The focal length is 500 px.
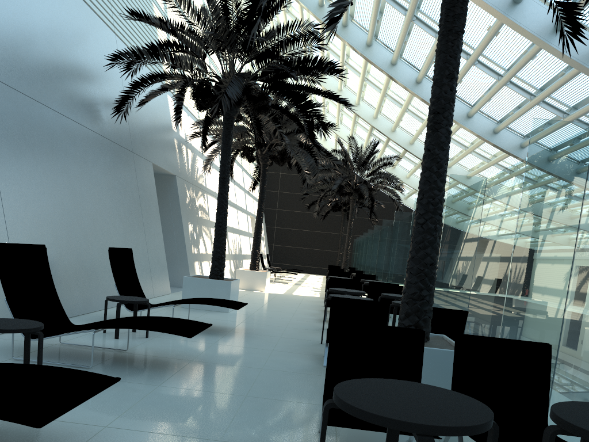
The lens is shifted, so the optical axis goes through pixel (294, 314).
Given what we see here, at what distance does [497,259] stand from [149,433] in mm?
4625

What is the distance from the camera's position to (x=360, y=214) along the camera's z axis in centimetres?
3456

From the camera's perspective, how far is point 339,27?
15584 millimetres

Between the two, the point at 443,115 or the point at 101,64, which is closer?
the point at 443,115

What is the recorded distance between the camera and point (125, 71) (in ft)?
33.6

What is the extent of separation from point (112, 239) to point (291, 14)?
13639 millimetres

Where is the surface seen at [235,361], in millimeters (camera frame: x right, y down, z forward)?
(-706, 559, 6003)

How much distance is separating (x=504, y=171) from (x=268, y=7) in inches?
243

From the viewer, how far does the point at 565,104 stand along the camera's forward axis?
12666 millimetres

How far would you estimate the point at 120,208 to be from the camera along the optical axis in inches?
402

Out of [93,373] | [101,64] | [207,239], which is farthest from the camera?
[207,239]

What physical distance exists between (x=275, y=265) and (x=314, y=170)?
788 inches

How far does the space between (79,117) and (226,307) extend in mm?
4576

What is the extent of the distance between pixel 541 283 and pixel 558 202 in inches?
27.0

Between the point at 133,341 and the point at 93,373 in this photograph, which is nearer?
the point at 93,373

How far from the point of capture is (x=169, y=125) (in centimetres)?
1437

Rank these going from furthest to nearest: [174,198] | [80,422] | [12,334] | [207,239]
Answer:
1. [207,239]
2. [174,198]
3. [12,334]
4. [80,422]

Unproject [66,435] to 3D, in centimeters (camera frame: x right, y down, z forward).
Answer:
(-151, 80, 332)

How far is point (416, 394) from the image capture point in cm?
228

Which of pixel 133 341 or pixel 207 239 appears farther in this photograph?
pixel 207 239

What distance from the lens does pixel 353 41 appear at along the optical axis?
15.6m

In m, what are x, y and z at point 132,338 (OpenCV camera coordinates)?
(-2.17, 0.32, 6.70)

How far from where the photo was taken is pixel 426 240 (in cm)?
475
